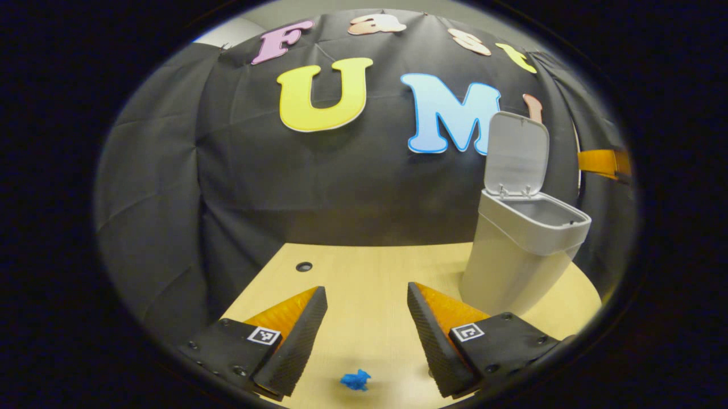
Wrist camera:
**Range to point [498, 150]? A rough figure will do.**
About 29 cm from the camera.

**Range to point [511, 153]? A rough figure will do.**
About 29 cm from the camera.

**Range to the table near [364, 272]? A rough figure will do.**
About 47 cm from the camera.

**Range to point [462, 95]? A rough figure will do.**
About 44 cm from the camera.

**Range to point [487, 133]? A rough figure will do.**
About 46 cm from the camera.

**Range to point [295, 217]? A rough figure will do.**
About 62 cm from the camera.

